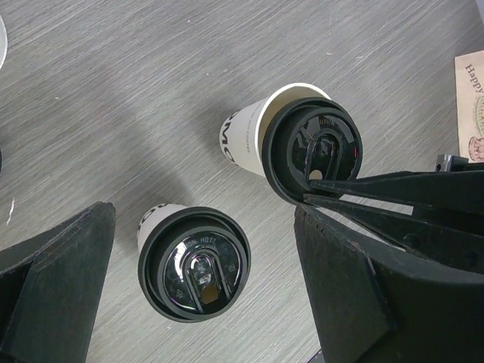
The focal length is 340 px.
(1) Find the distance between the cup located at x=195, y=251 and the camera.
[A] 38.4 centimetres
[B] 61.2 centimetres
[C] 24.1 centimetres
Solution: [C]
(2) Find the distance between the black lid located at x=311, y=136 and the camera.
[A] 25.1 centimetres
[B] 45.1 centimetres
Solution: [A]
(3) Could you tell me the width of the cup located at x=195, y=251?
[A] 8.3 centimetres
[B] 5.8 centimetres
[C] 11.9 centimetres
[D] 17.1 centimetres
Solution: [A]
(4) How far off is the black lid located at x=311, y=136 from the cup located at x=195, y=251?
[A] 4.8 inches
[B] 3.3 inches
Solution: [A]
